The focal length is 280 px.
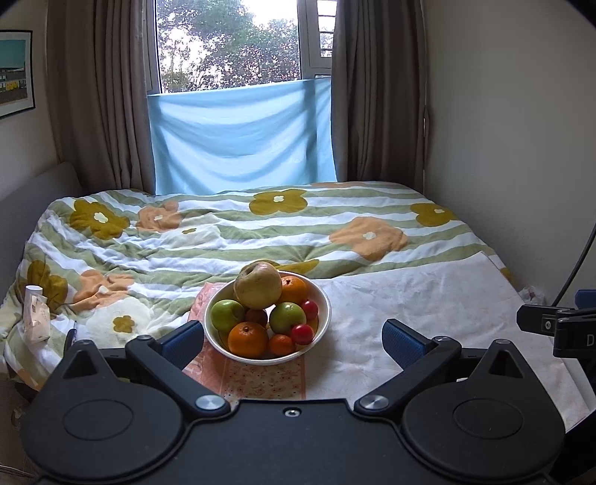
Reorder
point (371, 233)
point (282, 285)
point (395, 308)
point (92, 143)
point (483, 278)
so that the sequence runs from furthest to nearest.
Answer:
point (92, 143), point (371, 233), point (483, 278), point (395, 308), point (282, 285)

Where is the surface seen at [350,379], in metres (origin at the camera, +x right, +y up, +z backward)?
(0.080, -0.165, -0.350)

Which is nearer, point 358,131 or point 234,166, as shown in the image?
point 358,131

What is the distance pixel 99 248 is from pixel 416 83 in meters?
1.816

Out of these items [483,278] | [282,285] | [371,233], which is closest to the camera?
[282,285]

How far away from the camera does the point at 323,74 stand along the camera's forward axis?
138.7cm

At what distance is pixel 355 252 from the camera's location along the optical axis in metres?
0.911

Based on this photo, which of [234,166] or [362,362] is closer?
[362,362]

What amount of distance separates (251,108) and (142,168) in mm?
749

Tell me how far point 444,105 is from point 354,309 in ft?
4.366

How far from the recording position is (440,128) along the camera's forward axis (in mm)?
1245

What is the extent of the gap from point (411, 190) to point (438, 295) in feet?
3.599

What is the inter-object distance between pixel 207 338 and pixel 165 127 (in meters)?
1.528

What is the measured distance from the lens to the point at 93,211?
3.445 ft

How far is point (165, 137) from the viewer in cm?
145.9

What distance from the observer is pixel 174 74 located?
1.280 meters

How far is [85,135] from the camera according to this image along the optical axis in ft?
3.802

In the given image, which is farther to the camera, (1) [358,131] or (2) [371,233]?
(1) [358,131]

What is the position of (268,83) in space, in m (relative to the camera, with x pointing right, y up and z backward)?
(-0.138, 1.021, -1.383)

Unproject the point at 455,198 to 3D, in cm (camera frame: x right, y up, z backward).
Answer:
(85.9, 32.1, -125.9)

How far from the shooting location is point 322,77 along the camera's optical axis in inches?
54.73

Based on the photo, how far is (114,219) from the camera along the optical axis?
1.140 m

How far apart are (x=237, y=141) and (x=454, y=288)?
145.7cm
